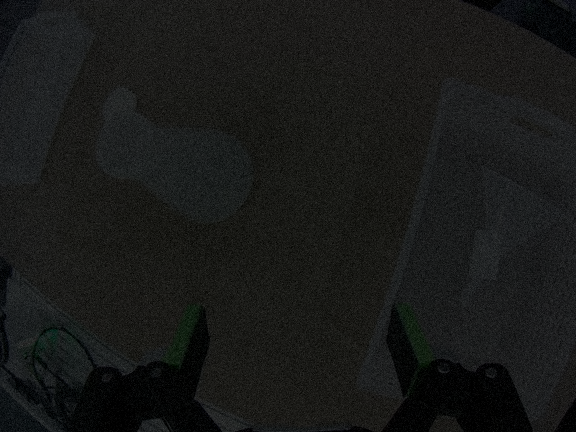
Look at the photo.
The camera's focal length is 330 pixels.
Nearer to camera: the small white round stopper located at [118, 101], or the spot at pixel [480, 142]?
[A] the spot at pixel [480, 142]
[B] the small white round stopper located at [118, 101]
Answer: A
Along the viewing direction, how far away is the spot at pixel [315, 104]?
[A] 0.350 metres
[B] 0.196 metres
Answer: A
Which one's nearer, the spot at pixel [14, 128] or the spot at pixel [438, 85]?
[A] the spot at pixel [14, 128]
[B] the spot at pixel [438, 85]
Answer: B
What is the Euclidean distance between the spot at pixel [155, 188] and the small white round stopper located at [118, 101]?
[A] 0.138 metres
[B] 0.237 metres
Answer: B
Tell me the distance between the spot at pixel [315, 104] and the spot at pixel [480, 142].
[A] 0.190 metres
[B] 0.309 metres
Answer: A
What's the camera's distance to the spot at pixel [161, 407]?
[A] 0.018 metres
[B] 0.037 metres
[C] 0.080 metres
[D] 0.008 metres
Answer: C
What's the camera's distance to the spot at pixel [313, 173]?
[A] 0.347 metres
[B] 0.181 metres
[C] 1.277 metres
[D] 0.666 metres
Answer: A
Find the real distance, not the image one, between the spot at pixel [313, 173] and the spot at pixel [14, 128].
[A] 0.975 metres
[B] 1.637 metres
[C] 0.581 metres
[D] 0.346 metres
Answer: C
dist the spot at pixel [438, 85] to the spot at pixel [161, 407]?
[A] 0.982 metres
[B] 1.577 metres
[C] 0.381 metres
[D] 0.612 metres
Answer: C
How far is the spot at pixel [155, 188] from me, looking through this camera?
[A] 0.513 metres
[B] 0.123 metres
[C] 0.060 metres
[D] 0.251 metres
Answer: D
